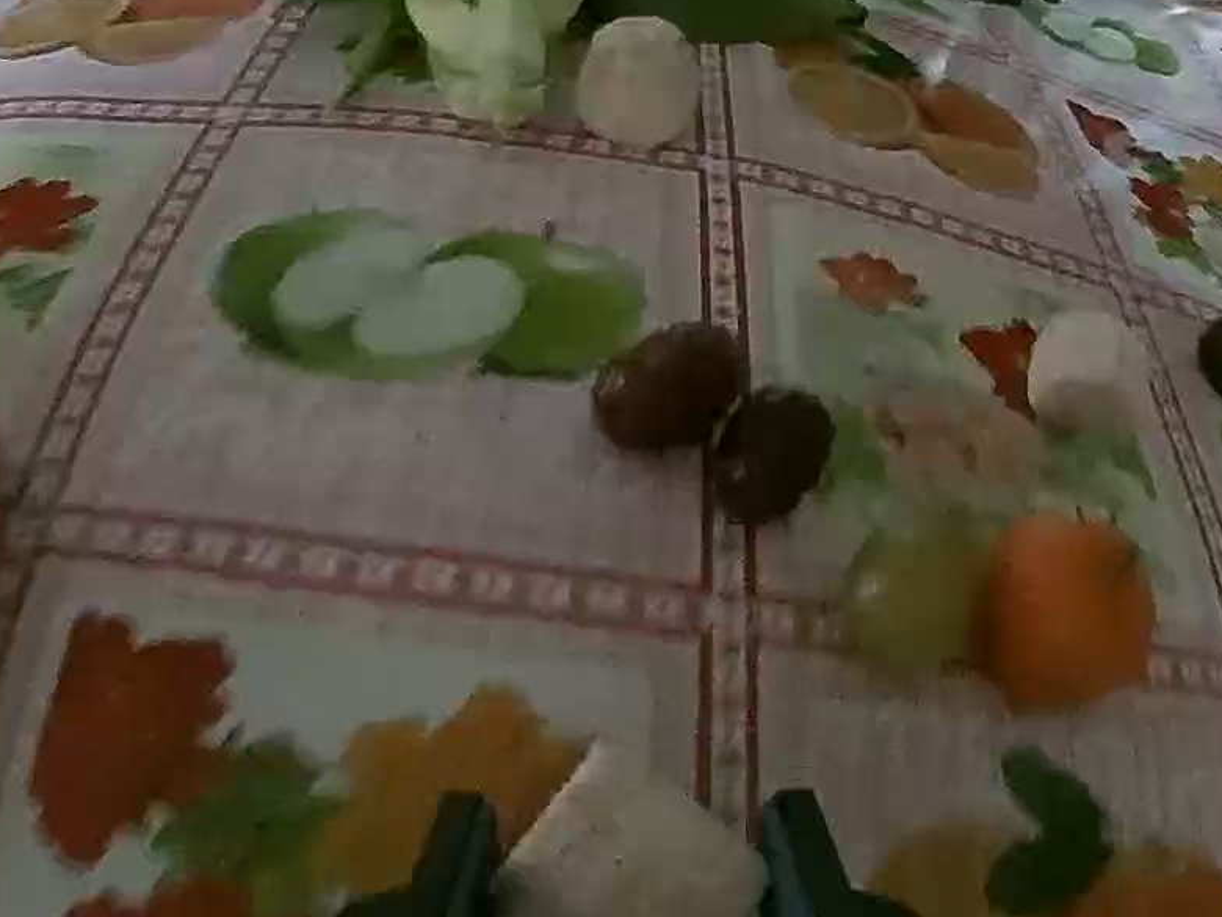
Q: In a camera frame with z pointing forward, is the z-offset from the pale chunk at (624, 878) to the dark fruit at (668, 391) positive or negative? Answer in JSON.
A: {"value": "positive"}
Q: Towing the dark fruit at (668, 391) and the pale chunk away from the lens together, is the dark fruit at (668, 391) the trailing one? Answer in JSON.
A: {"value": "no"}
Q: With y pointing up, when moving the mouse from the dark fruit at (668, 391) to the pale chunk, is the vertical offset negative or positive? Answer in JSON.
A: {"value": "negative"}
